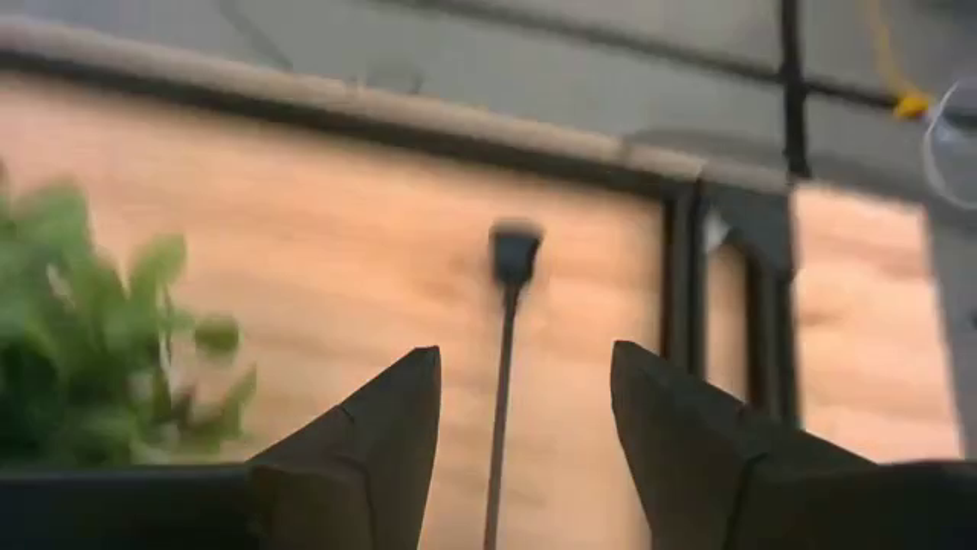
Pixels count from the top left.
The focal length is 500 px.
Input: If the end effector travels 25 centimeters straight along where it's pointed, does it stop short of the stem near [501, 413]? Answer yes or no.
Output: no
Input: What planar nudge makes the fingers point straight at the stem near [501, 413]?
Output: 0.2 centimeters left and 10.5 centimeters down to line up with the stem near [501, 413].
